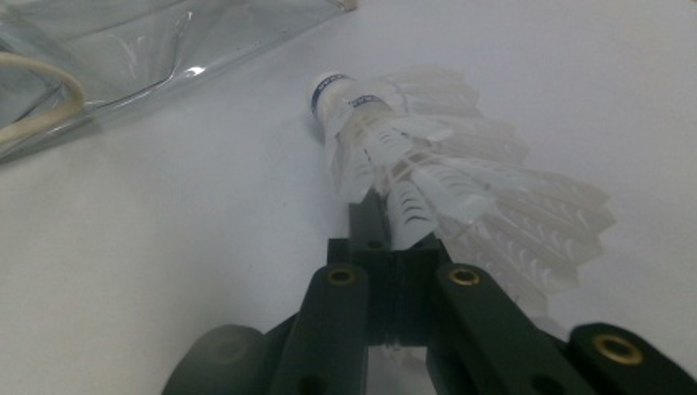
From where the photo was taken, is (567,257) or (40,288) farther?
(40,288)

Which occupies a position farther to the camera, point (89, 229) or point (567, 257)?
point (89, 229)

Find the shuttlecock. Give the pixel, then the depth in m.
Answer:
[428,165], 0.117 m

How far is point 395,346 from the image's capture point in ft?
0.259

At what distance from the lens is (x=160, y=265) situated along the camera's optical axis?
14.2cm

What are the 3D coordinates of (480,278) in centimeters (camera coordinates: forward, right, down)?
(7.1, 2.6, 1.6)

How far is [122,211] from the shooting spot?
16.0 centimetres

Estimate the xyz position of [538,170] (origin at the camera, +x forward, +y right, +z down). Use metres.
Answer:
(0.151, 0.081, -0.011)

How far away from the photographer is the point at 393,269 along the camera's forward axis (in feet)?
0.261

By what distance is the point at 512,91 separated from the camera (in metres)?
0.184

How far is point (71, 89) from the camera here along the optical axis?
0.598 ft

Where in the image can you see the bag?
(124, 40)

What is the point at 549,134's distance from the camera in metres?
0.164

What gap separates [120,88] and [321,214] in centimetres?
15.7

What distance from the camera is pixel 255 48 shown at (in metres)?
0.230

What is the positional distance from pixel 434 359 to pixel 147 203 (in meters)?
0.144

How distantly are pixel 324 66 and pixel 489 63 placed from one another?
0.094 m

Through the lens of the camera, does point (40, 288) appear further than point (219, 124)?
No

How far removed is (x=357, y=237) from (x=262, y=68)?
6.60 inches
